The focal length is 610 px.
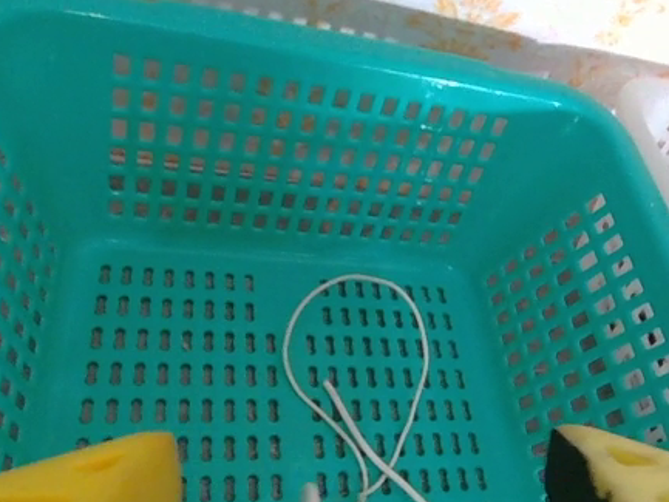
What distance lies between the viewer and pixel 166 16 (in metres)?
0.215

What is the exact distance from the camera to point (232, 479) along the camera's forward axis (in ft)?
0.771

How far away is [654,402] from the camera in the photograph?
0.709ft

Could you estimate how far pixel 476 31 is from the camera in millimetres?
286

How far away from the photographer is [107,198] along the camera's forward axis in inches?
10.31

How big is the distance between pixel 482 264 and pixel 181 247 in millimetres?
146

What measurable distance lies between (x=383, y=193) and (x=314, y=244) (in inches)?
1.63

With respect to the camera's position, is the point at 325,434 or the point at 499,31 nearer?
the point at 325,434

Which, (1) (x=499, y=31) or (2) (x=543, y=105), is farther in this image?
(1) (x=499, y=31)

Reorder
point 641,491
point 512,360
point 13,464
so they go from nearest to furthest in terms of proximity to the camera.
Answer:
point 641,491 < point 13,464 < point 512,360

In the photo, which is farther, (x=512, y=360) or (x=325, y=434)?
(x=512, y=360)

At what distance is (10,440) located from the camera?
19.9cm

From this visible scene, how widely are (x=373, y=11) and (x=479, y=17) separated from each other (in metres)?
0.051

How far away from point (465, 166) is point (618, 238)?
0.245 ft

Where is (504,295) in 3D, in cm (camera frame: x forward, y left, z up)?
(29.0, -8.2, -2.1)

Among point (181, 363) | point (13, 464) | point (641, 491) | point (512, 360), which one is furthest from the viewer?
point (512, 360)

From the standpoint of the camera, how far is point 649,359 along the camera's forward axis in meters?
0.220

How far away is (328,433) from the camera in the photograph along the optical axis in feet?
0.827

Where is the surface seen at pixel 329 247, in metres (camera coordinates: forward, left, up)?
(0.296, 0.002, 0.002)

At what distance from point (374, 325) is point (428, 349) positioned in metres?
0.029

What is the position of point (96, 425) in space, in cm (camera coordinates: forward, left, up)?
(22.9, 8.8, -6.5)

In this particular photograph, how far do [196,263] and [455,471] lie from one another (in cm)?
14.6

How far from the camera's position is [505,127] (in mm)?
267
